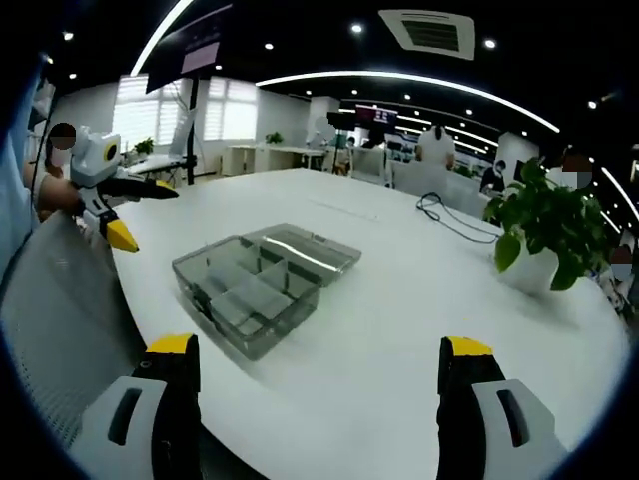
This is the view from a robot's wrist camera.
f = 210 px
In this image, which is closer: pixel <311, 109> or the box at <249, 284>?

The box at <249, 284>.

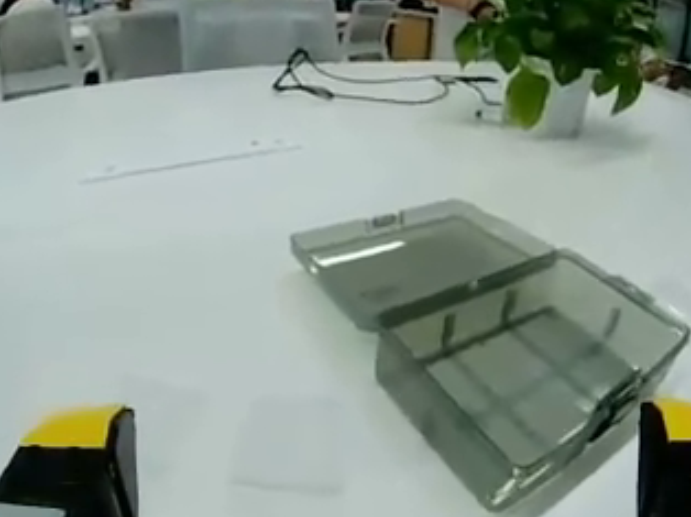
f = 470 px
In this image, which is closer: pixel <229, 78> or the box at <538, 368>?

The box at <538, 368>.

